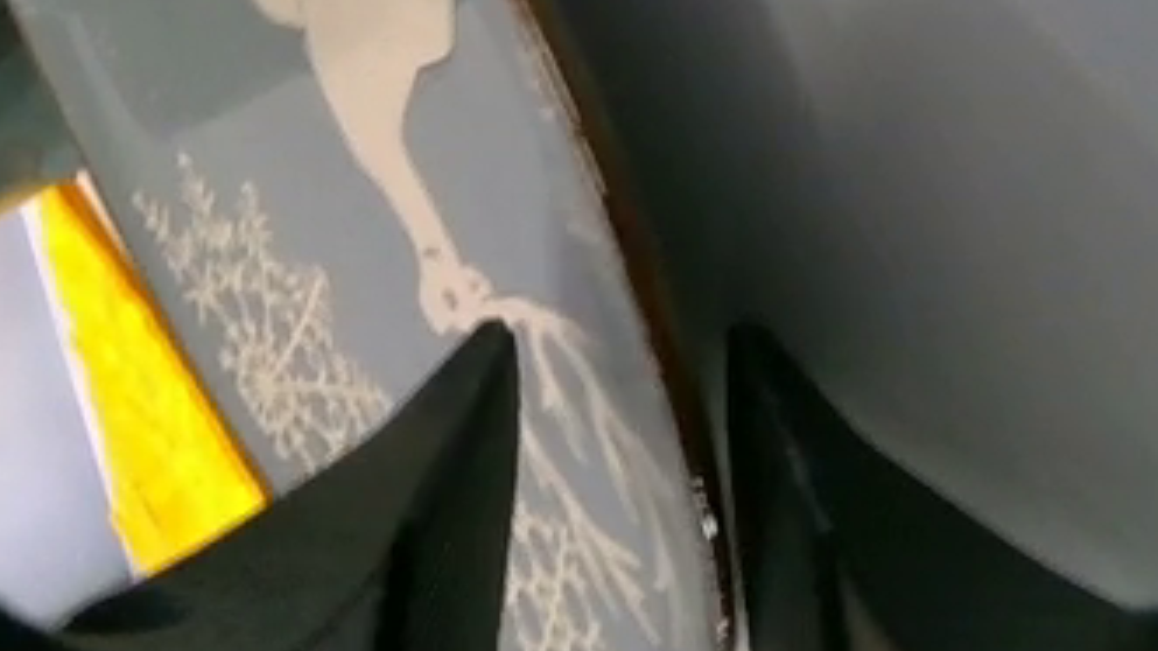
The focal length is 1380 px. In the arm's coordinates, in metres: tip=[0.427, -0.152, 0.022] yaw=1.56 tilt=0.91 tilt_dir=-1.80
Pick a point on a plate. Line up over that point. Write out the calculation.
Plate: at (218, 12)
Where the gripper would land: (616, 314)
Gap right in the picture ≈ -0.082 m
Gap up in the picture ≈ -0.002 m
Picture right, in the arm's axes = (cos(yaw), sin(yaw)) = (cos(1.56), sin(1.56)) = (0.011, 1.000)
Picture up, in the arm's axes = (-sin(yaw), cos(yaw)) = (-1.000, 0.011)
Move = gap right · picture right + gap up · picture up = -0.082 · (0.011, 1.000) + (-0.002) · (-1.000, 0.011) = (0.001, -0.082) m
New position = tip + move = (0.427, -0.152) + (0.001, -0.082) = (0.428, -0.234) m
Length of the move = √(0.001² + (-0.082)²) = 0.082 m
Already lined up (within 0.02 m)? 0.082 ≥ 0.02, so no
